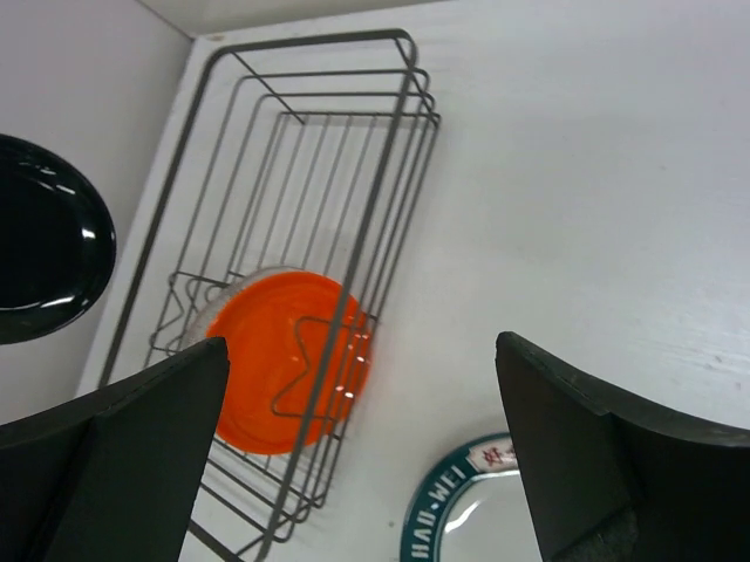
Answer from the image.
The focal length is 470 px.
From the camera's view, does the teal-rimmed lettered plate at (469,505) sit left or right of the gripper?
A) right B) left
A
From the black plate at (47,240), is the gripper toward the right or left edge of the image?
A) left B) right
B
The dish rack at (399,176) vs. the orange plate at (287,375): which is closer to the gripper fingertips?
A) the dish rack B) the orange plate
B
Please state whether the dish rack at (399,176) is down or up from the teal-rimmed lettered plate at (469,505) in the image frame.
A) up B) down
A
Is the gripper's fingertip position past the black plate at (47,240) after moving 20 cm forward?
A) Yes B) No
A
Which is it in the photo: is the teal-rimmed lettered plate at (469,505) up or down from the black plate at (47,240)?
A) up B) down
B
